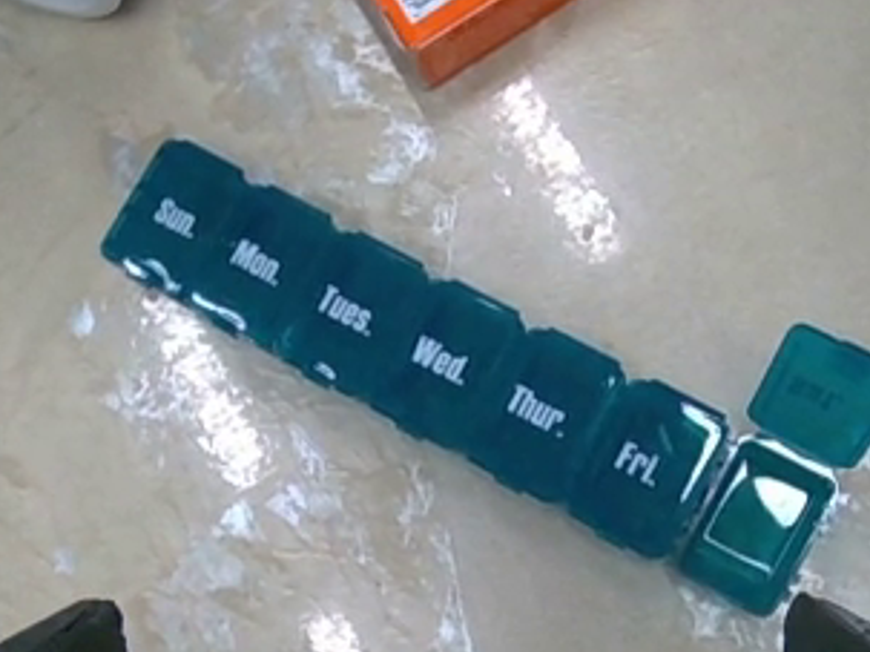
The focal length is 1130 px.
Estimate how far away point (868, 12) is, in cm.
30.2
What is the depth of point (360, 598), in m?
0.309
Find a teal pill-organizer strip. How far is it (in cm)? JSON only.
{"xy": [538, 406], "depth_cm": 28.2}
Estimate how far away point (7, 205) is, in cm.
34.0
